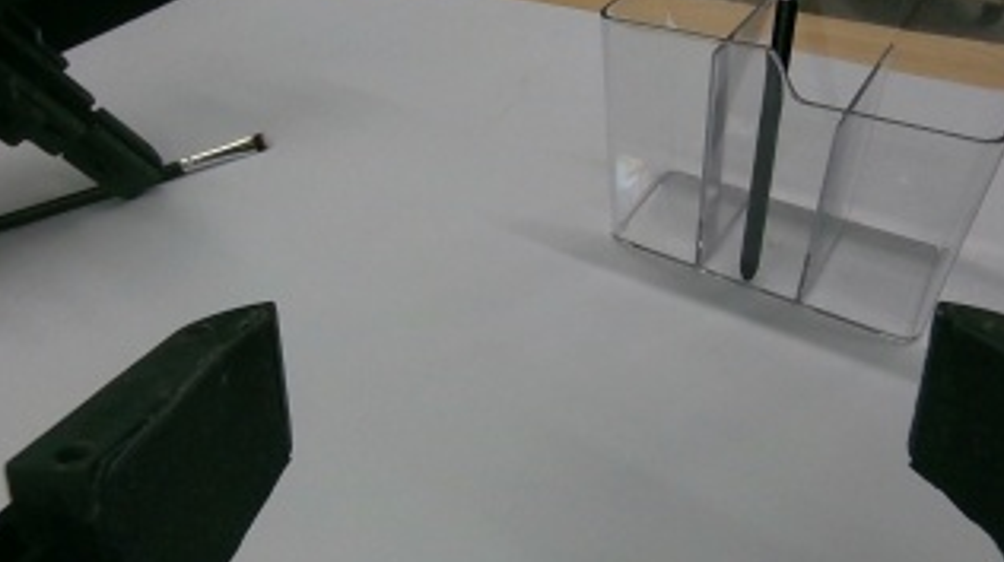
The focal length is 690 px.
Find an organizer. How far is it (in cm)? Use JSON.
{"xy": [900, 90], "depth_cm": 24.7}
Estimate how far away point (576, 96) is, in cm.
39.0
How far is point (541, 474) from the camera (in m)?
0.224
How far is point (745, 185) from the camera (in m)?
0.239
